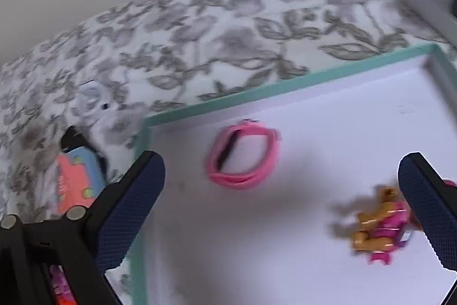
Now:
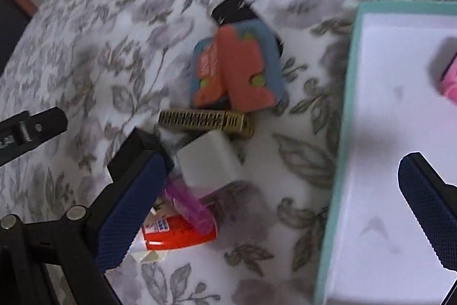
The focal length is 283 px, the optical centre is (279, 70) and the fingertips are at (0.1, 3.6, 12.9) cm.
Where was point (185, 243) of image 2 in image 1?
out of view
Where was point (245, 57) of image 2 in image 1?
[77, 177]
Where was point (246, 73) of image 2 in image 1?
[79, 188]
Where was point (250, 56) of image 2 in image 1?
[80, 176]
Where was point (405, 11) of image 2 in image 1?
[180, 117]
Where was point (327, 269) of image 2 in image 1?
out of view
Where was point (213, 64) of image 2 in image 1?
[65, 183]
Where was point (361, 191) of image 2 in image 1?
[165, 265]
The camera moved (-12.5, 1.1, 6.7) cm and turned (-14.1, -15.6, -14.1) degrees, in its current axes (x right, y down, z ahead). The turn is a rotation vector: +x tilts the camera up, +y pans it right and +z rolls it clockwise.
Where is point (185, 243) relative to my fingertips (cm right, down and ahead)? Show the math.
Match in image 1: out of view, so can't triangulate
Depth ≈ 15.8 cm
Right of the camera ≈ -6.4 cm
Down from the camera ≈ 11.7 cm
Offset = (right, down, depth) − fingertips = (-6.4, 11.7, 15.8) − (0.1, 3.6, 12.9) = (-6.5, 8.1, 2.9) cm
Between the fingers? no
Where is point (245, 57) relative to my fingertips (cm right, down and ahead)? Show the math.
Match in image 1: (77, 177)
Lens distortion: too large to triangulate
Depth ≈ 21.3 cm
Right of the camera = (x − centre x) × depth / focal length = (245 − 279) × 21.3 / 283 = -2.6 cm
Down from the camera = (y − centre y) × depth / focal length = (57 − 70) × 21.3 / 283 = -1.0 cm
Offset = (right, down, depth) − fingertips = (-2.6, -1.0, 21.3) − (0.1, 3.6, 12.9) = (-2.7, -4.6, 8.4) cm
Between the fingers? no
